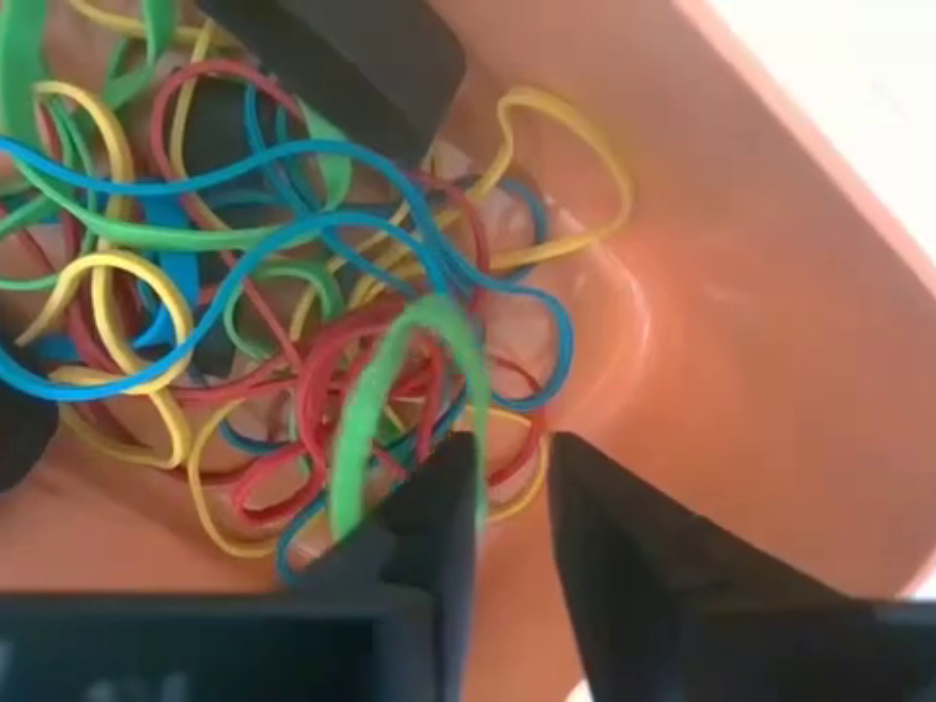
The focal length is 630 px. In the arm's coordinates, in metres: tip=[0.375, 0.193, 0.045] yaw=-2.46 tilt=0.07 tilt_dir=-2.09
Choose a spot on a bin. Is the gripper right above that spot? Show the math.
Bin: at (782, 381)
Spot straight below the gripper: (483, 378)
Offset right in the picture ≈ 0.052 m
Offset up in the picture ≈ 0.010 m
Picture right, in the arm's axes = (cos(yaw), sin(yaw)) = (cos(-2.46), sin(-2.46)) = (-0.777, -0.630)
Picture up, in the arm's axes = (-sin(yaw), cos(yaw)) = (0.630, -0.777)
Move = offset right × picture right + offset up × picture up = 0.052 × (-0.777, -0.630) + 0.010 × (0.630, -0.777) = (-0.034, -0.041) m
Target = tip + move = (0.375, 0.193) + (-0.034, -0.041) = (0.341, 0.152) m
Length of the move = √((-0.034)² + (-0.041)²) = 0.053 m
Lined up (within 0.02 m)? 0.053 ≥ 0.02, so no
